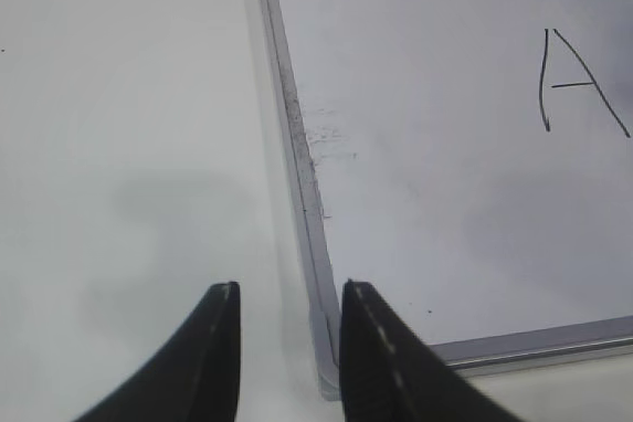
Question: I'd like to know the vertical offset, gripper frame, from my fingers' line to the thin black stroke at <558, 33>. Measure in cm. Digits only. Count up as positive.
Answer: 2

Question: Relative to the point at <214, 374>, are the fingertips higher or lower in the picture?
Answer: higher

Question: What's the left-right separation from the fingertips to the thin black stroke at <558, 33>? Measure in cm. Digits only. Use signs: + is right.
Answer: 23

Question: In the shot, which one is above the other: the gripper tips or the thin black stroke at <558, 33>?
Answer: the thin black stroke at <558, 33>

